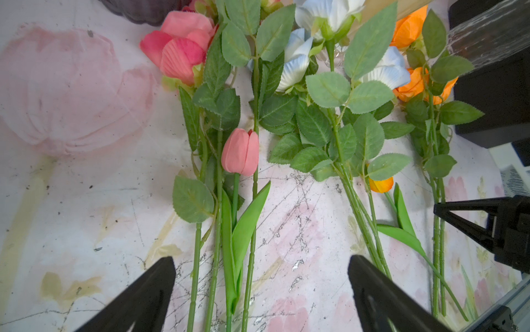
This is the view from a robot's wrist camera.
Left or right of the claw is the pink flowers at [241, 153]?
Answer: left
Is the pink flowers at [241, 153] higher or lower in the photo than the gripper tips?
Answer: higher
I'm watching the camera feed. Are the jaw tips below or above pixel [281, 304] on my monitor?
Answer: above
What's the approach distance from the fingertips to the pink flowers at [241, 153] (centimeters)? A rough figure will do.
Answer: 10 centimeters
